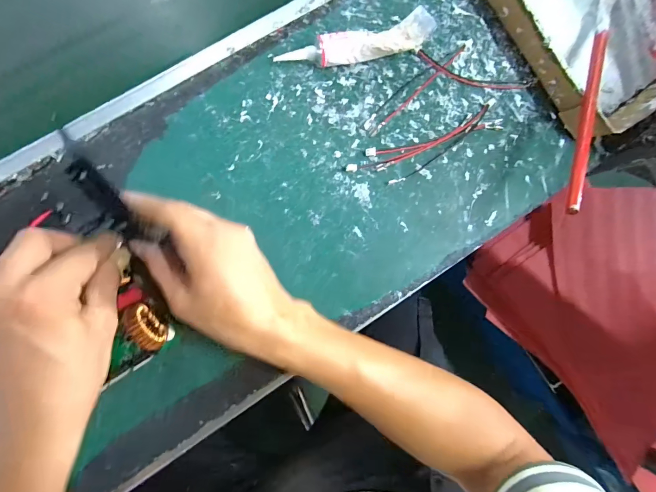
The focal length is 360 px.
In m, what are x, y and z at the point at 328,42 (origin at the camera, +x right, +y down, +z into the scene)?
(0.000, -0.177, 0.311)

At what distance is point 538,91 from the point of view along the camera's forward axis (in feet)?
1.185

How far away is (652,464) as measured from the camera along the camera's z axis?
753mm

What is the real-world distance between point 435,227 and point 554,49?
0.194 metres

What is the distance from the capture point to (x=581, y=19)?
1.210 ft

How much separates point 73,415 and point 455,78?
0.405m

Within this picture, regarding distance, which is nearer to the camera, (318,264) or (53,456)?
(53,456)

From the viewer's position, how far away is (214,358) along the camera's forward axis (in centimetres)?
31.7

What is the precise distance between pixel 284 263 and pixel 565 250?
2.712 feet

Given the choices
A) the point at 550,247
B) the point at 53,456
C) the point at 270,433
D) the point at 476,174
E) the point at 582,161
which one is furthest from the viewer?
the point at 270,433

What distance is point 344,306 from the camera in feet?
1.070

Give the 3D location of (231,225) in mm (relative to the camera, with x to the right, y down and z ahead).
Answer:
(-71, -15, 263)

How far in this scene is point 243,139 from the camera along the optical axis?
1.052 feet

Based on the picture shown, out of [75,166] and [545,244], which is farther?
[545,244]

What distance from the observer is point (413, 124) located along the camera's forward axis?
0.342 m

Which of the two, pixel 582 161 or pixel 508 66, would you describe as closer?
pixel 582 161

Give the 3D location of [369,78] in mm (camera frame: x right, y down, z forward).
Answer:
(40, -158, 338)

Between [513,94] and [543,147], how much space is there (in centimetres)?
6.1

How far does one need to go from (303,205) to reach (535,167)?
23.6 centimetres

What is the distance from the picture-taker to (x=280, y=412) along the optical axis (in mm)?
1085

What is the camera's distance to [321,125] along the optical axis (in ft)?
1.082

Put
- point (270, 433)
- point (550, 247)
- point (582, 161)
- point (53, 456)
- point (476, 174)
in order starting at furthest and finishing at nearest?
point (270, 433), point (550, 247), point (476, 174), point (582, 161), point (53, 456)

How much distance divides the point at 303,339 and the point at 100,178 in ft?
0.724
